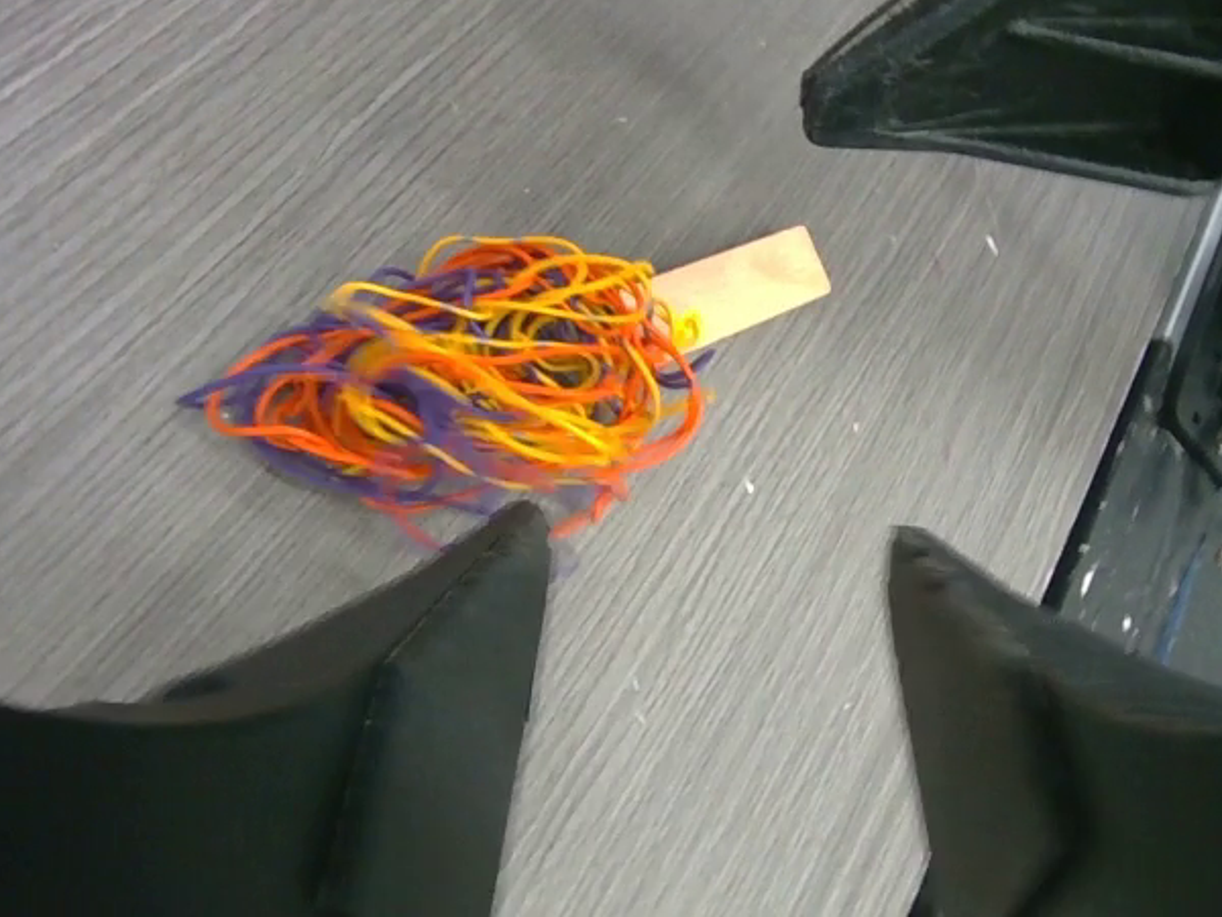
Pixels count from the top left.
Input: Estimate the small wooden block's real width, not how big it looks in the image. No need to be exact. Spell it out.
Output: Twenty-four millimetres.
